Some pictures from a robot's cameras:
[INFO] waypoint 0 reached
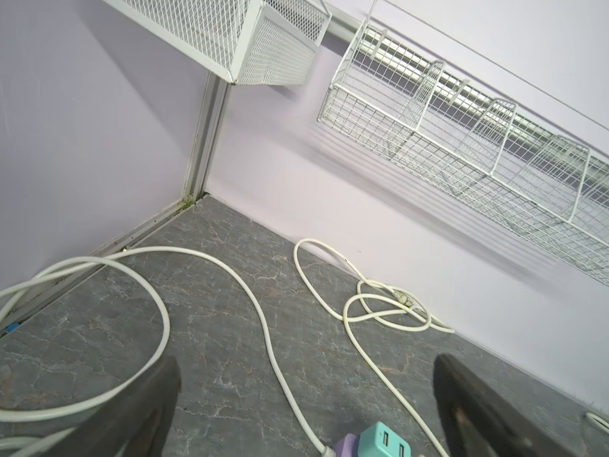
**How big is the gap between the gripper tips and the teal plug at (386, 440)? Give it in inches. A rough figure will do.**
9

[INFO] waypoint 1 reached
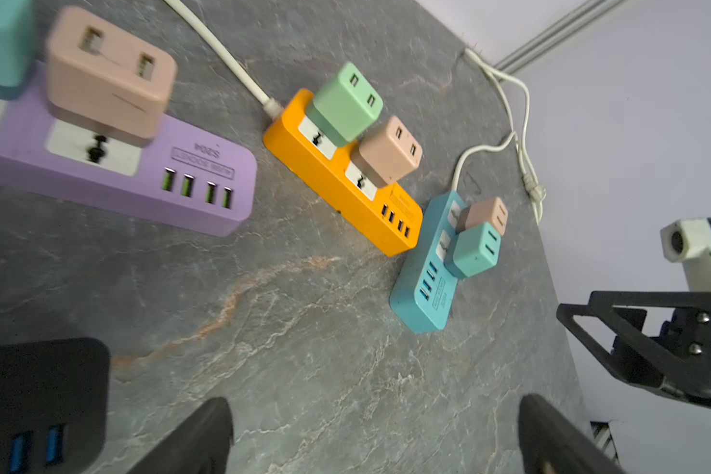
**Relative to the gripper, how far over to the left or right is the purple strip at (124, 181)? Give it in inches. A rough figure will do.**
left by 5

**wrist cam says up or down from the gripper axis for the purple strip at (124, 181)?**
up

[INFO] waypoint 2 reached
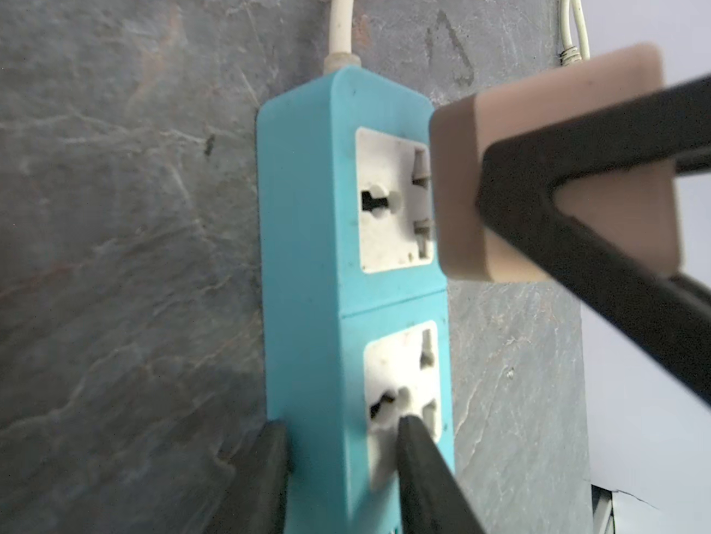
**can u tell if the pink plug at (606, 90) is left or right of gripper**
right

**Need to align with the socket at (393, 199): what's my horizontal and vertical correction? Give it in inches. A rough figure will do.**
right by 1; up by 2

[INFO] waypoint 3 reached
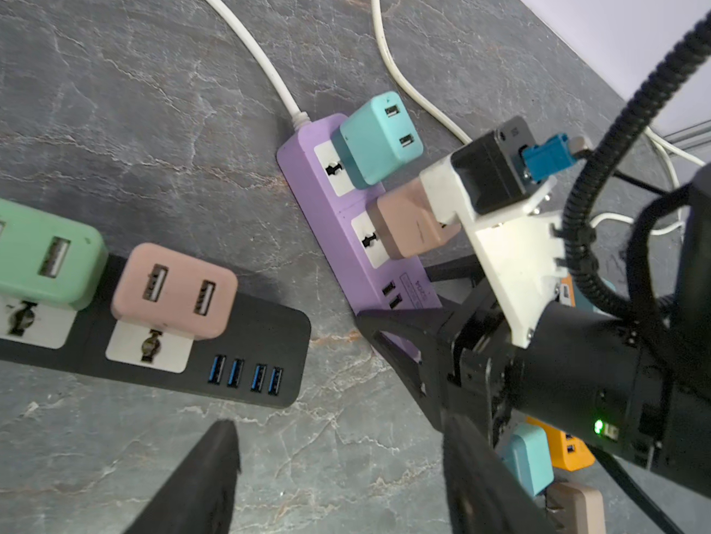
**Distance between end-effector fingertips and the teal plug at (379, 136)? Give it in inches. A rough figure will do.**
6

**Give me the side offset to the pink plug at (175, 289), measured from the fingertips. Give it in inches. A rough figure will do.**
left by 2

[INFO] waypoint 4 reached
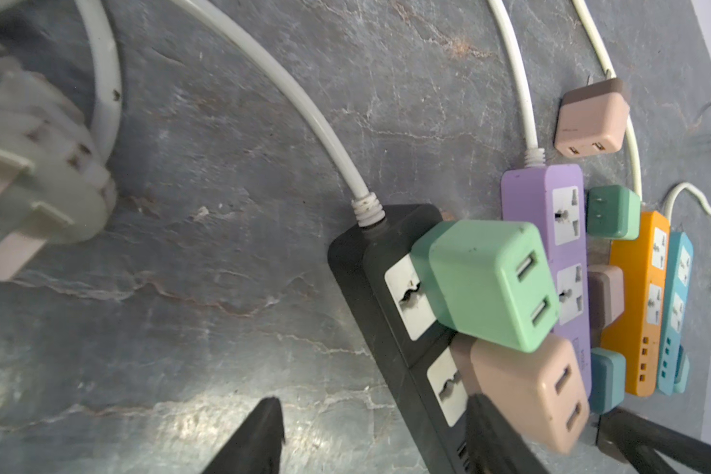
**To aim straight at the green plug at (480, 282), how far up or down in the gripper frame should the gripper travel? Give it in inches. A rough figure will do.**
up by 1

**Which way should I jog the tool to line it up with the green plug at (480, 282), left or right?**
right

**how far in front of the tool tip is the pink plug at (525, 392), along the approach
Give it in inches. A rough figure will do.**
1

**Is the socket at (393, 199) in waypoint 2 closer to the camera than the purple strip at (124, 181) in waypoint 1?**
Yes

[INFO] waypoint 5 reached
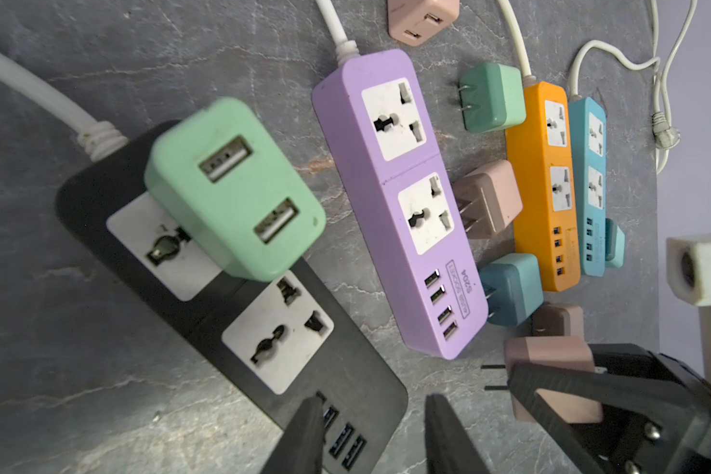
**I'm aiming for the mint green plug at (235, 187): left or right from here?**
left

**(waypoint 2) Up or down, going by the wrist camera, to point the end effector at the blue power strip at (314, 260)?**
up

